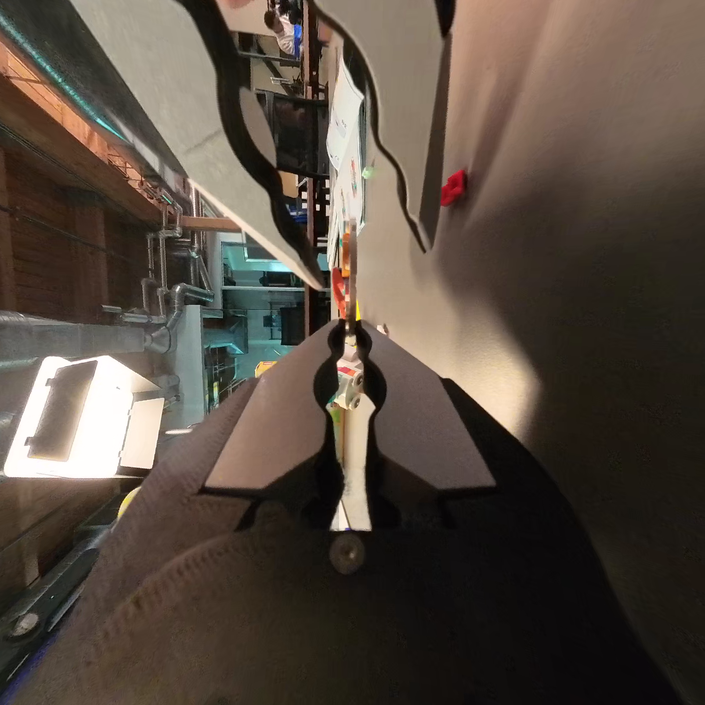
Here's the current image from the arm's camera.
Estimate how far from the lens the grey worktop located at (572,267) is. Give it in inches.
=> roughly 3.0in
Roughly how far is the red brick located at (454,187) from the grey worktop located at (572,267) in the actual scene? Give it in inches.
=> roughly 2.9in
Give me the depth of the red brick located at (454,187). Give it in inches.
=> roughly 5.1in
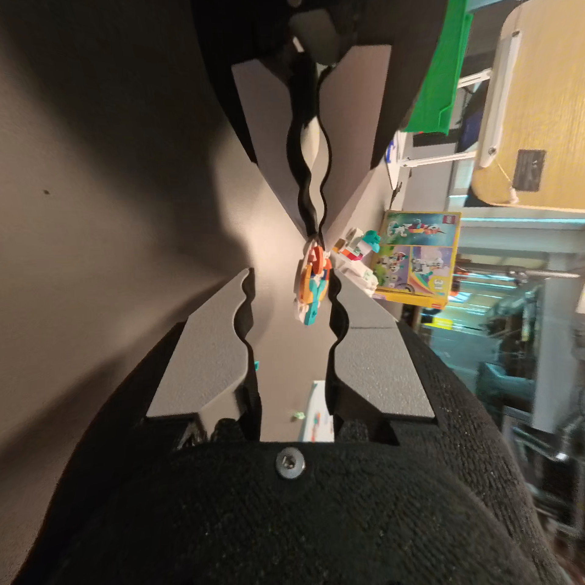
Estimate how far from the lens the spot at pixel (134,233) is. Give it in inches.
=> roughly 4.2in
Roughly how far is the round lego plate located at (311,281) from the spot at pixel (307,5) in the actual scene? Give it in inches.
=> roughly 4.5in
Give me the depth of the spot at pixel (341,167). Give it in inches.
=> roughly 4.5in
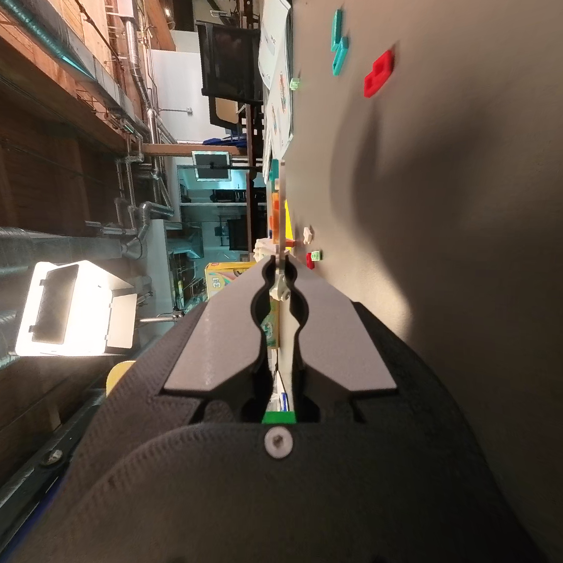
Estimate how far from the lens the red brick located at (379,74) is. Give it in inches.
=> roughly 3.8in
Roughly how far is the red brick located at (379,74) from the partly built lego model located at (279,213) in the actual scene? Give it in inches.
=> roughly 2.8in
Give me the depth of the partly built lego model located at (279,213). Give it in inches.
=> roughly 4.9in
